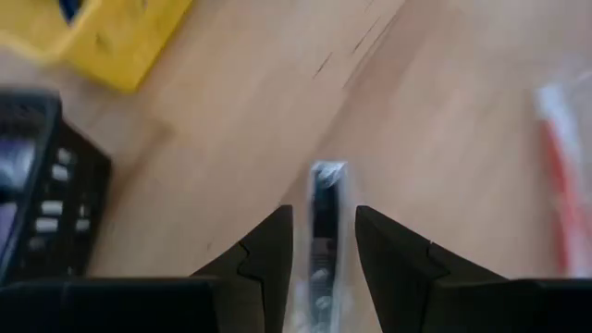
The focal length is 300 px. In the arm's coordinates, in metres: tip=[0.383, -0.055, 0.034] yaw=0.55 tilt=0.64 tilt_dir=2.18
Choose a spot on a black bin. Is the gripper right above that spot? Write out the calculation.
Black bin: pixel (54, 166)
Going straight down, the gripper lands at: (323, 229)
Gap right in the picture: about -0.109 m
Gap up in the picture: about 0.022 m
Picture right, in the arm's axes = (cos(yaw), sin(yaw)) = (cos(0.55), sin(0.55)) = (0.853, 0.523)
Picture up, in the arm's axes = (-sin(yaw), cos(yaw)) = (-0.523, 0.853)
Move = gap right * picture right + gap up * picture up = -0.109 * (0.853, 0.523) + 0.022 * (-0.523, 0.853) = (-0.104, -0.038) m
New position = tip + move = (0.383, -0.055) + (-0.104, -0.038) = (0.279, -0.093) m
Length of the move = sqrt((-0.104)^2 + (-0.038)^2) = 0.111 m
Lined up (within 0.02 m)? 0.111 >= 0.02, so no
